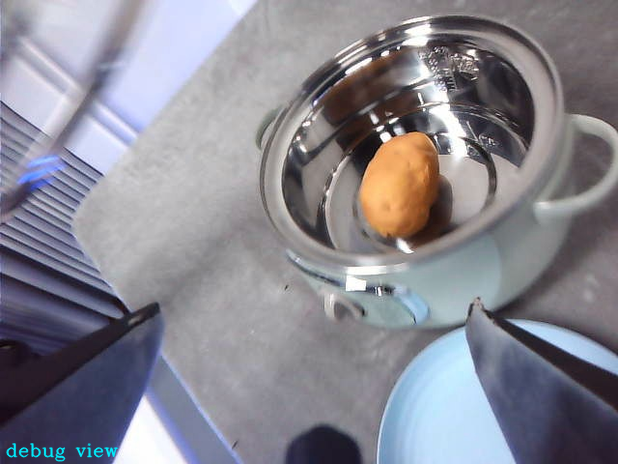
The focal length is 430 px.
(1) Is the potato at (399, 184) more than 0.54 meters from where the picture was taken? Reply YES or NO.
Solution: NO
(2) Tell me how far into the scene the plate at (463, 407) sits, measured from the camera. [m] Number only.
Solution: 0.340
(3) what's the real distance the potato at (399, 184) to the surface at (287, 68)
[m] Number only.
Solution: 0.405
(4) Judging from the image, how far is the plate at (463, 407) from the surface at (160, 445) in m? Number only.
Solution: 0.315
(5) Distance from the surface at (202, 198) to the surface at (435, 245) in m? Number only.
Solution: 0.422
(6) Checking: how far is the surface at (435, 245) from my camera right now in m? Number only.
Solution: 0.274
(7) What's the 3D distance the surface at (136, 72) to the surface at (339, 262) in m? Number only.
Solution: 1.260
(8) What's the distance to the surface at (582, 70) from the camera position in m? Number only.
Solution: 0.432
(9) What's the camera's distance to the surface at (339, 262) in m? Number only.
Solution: 0.303
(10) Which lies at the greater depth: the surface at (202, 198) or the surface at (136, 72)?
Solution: surface at (136, 72)
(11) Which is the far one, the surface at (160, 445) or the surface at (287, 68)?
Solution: surface at (287, 68)
